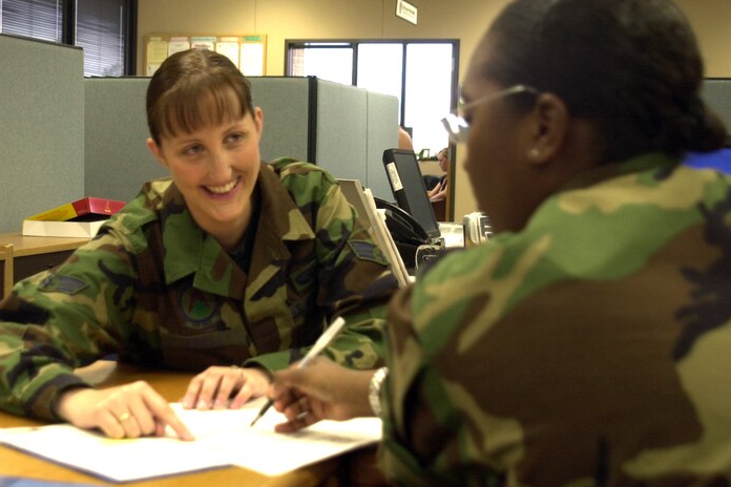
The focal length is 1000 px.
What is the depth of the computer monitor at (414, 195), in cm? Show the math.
Opposite edges: (403, 149), (432, 241)
Real size parallel to the image plane ~ 31.4 cm
Size in pixels = sqrt((432 - 403)**2 + (241 - 149)**2) = 96 px
Distance = focal length * real size / size in pixels = 1000 * 31.4 / 96 = 327.1 cm
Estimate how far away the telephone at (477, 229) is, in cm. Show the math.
Opposite edges: (477, 211), (477, 245)
Real size parallel to the image plane ~ 10.0 cm
Size in pixels = 245 - 211 = 34 px
Distance = focal length * real size / size in pixels = 1000 * 10.0 / 34 = 294.1 cm
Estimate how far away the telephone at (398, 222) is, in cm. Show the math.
Opposite edges: (374, 197), (423, 244)
Real size parallel to the image plane ~ 18.9 cm
Size in pixels = sqrt((423 - 374)**2 + (244 - 197)**2) = 68 px
Distance = focal length * real size / size in pixels = 1000 * 18.9 / 68 = 277.9 cm
